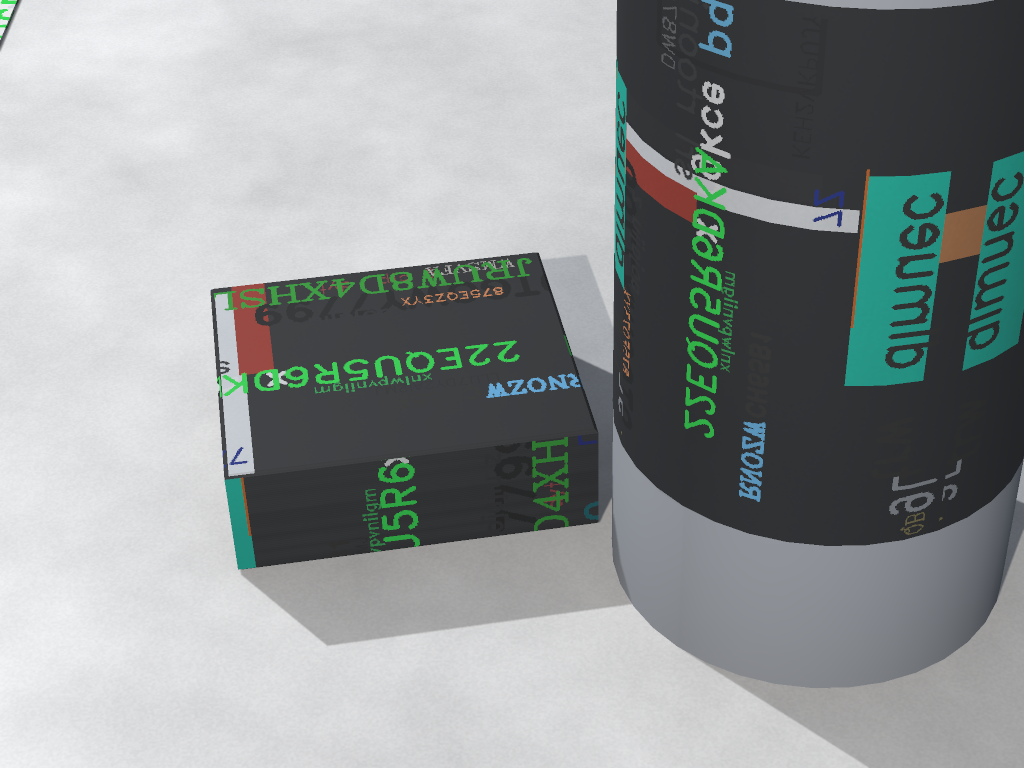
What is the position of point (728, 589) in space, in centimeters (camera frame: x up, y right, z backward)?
(-4.2, 4.4, -38.6)

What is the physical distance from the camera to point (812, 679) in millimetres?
394

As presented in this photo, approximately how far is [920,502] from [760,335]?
0.051 meters

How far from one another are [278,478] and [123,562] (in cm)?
4.6

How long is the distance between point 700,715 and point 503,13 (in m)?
0.329

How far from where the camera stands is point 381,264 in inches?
20.76

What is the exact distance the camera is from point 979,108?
31.5 centimetres

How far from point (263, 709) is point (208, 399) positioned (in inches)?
4.32

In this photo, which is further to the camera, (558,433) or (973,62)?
(558,433)

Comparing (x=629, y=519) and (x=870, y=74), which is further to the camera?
(x=629, y=519)

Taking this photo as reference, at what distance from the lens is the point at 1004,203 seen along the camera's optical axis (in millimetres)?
330

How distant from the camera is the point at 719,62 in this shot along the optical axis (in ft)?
1.045

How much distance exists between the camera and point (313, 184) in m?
0.563

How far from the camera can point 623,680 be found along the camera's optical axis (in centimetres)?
39.8

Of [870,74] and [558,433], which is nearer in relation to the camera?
[870,74]

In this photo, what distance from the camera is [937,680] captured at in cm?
39.6

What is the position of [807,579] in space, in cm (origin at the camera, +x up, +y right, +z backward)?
(-3.9, 5.9, -37.7)
